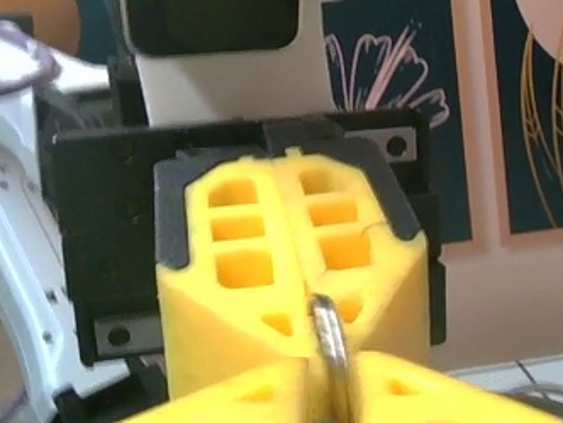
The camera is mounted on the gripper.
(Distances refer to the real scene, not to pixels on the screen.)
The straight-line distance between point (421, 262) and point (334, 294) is 1.9 cm.
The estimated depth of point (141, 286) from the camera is 17.6 cm.
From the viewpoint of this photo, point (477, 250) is 74.5 cm away.
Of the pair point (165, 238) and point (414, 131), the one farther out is point (414, 131).
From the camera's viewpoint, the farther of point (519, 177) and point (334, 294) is point (519, 177).
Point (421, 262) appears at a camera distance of 12.3 cm.
